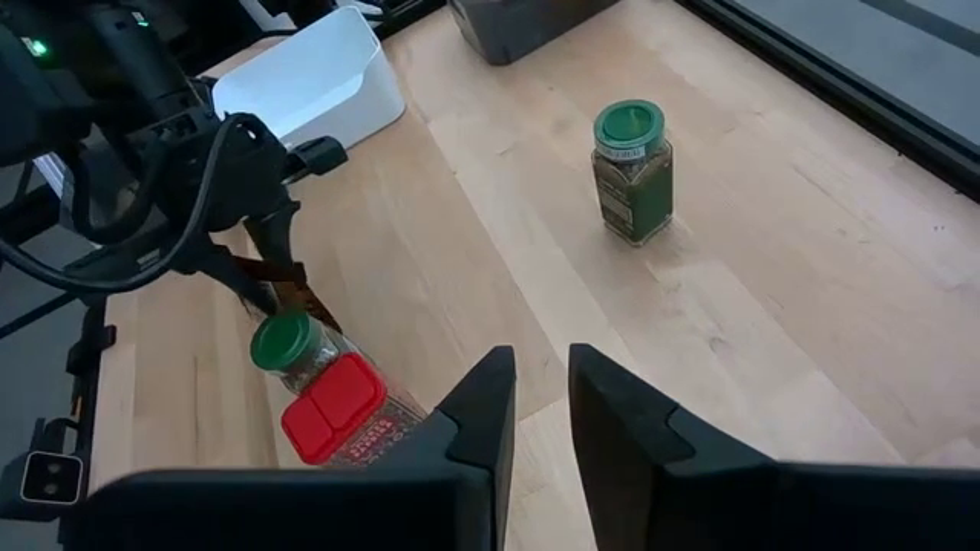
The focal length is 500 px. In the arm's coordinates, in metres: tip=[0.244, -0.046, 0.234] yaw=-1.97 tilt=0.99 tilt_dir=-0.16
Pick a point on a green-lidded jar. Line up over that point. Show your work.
Green-lidded jar: at (634, 152)
Spot straight below the gripper: (639, 518)
Offset right in the image ≈ 0.036 m
Offset up in the image ≈ 0.193 m
Image right, in the arm's axes = (cos(yaw), sin(yaw)) = (cos(-1.97), sin(-1.97)) = (-0.389, -0.921)
Image up, in the arm's axes = (-sin(yaw), cos(yaw)) = (0.921, -0.389)
Move = offset right × image right + offset up × image up = 0.036 × (-0.389, -0.921) + 0.193 × (0.921, -0.389) = (0.164, -0.108) m
Target = tip + move = (0.244, -0.046) + (0.164, -0.108) = (0.408, -0.154) m
Length of the move = √(0.164² + (-0.108)²) = 0.196 m
Lined up to begin with (within 0.02 m)? 0.196 ≥ 0.02, so no
